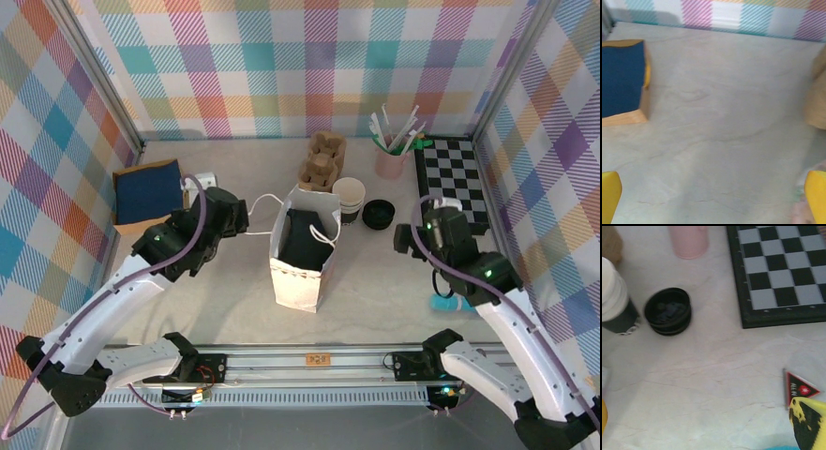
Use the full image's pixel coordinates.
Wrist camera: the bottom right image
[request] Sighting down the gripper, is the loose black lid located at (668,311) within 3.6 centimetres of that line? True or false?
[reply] false
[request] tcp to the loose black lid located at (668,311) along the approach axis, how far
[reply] roughly 27.2 centimetres
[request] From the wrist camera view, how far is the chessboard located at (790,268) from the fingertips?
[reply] roughly 35.9 centimetres
